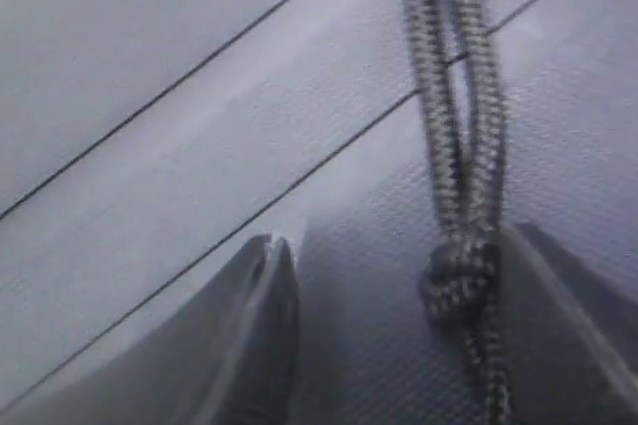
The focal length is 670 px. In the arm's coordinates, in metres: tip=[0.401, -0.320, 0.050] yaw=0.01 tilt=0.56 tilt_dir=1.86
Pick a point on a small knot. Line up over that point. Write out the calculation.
Small knot: at (458, 283)
Where the gripper would land: (405, 306)
Gap right in the image ≈ 0.010 m
Gap up in the image ≈ 0.005 m
Image right, in the arm's axes = (cos(yaw), sin(yaw)) = (cos(0.01), sin(0.01)) = (1.000, 0.010)
Image up, in the arm's axes = (-sin(yaw), cos(yaw)) = (-0.010, 1.000)
Move = gap right · image right + gap up · image up = 0.010 · (1.000, 0.010) + 0.005 · (-0.010, 1.000) = (0.010, 0.005) m
New position = tip + move = (0.401, -0.320) + (0.010, 0.005) = (0.411, -0.315) m
Distance to move = √(0.010² + 0.005²) = 0.011 m
Lined up before the move (within 0.02 m)? 0.011 < 0.02, so yes
